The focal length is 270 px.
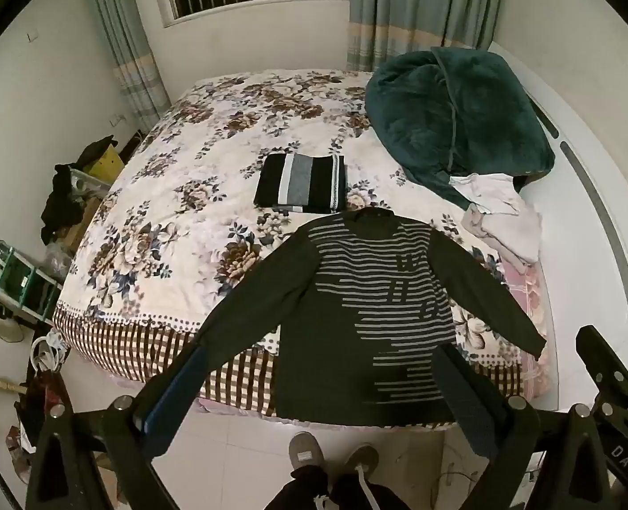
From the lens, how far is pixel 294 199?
2.681 ft

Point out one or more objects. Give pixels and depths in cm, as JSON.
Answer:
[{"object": "dark long-sleeved sweater", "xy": [360, 310], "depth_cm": 68.3}, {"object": "floral bedcover", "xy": [174, 212], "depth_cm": 87.1}, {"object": "heaped green blanket", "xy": [458, 115], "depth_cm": 83.3}]

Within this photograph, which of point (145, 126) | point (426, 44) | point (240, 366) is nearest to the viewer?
point (240, 366)

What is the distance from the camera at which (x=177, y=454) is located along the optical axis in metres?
0.923

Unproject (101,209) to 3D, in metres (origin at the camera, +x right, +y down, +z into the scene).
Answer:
(-0.953, -0.211, 0.928)

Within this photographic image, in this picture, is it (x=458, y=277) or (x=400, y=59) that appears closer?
(x=458, y=277)

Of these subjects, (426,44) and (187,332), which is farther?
(426,44)

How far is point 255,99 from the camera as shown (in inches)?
48.06

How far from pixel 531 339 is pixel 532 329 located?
1.24 inches

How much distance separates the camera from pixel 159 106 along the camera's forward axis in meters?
1.768

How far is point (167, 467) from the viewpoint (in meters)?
0.887

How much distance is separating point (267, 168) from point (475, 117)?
802 mm

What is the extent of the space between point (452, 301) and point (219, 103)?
1.422m

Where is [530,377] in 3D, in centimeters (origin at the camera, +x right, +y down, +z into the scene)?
(62.6, 34.9, 53.4)

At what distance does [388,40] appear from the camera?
1.248 metres

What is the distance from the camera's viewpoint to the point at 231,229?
2.703ft

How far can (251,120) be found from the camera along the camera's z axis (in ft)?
3.680

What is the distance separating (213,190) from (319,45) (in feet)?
4.247
